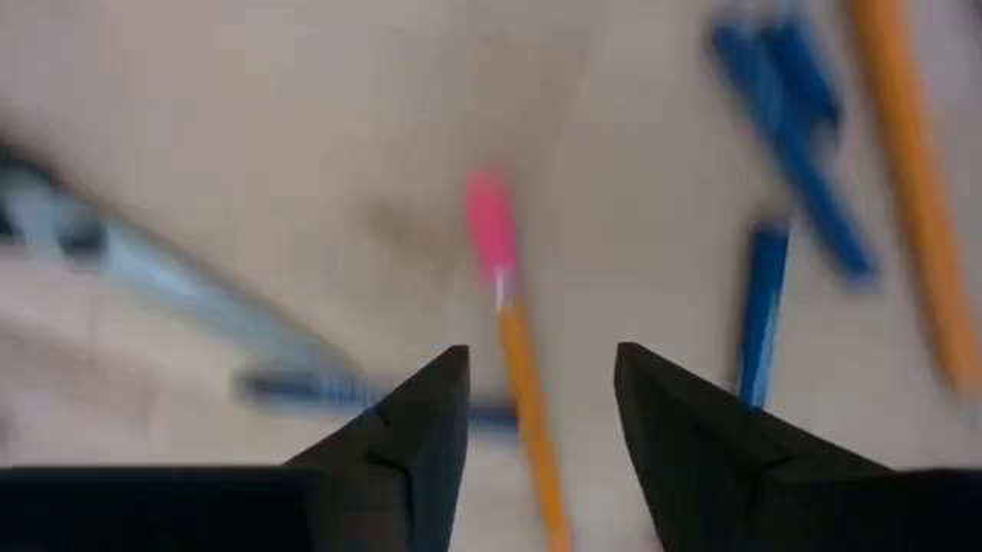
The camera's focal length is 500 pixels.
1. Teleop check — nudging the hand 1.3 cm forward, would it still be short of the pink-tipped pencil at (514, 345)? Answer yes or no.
Yes.
